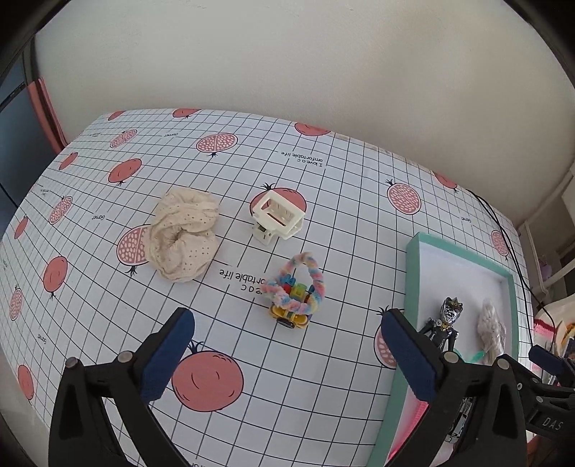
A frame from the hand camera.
**Question:** Can you tell how far the spot at pixel x=244, y=284 is from the camera in metres? A rough figure will do. Just the number.
**Answer:** 0.21

**Question:** Is the spot at pixel x=130, y=303 less than 0.08 metres away from where the picture was taken?
**Answer:** No.

**Question:** Guess how far the spot at pixel x=394, y=76 is from the lens. In metres, please. A rough figure will do. Just the number.
**Answer:** 0.26

**Question:** Distance between the spot at pixel x=130, y=303 and the spot at pixel x=192, y=244 please
In metres, please. A rough figure will do. Just the number.
**Answer:** 0.10

